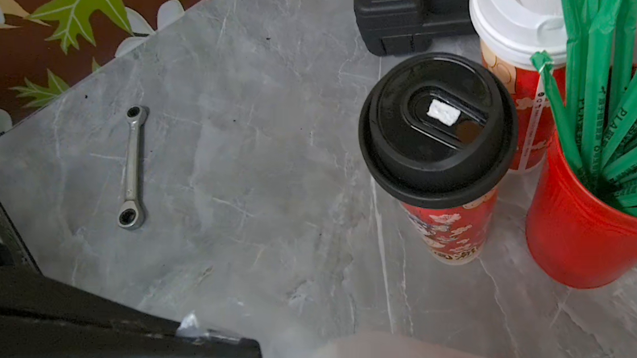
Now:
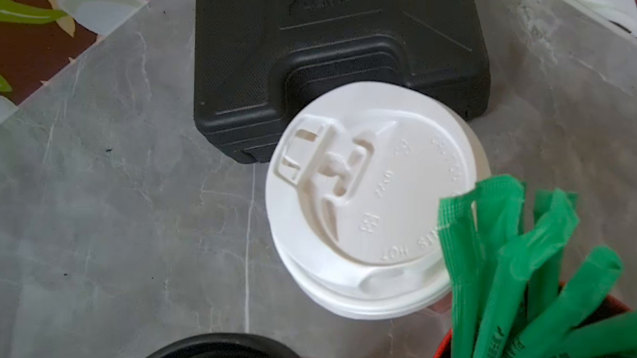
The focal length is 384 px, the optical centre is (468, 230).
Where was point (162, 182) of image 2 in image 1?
[309, 64]
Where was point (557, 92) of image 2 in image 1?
hidden
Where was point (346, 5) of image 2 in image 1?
out of view
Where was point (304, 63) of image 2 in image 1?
out of view
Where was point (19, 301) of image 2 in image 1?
[200, 135]
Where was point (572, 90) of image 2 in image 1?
hidden
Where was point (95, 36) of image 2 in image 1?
out of view
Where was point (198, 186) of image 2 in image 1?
[337, 69]
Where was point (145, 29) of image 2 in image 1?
out of view
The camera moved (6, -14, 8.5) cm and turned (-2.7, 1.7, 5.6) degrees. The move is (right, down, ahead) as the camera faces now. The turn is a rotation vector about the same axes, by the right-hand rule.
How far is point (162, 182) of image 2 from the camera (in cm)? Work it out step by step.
Same point in image 1: (309, 64)
Lens distortion: small, but non-square pixels can throw off triangulation
Depth by eye ≈ 34.3 cm
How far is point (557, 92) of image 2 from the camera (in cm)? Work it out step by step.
Same point in image 1: hidden, so can't triangulate
Depth by eye ≈ 36.1 cm
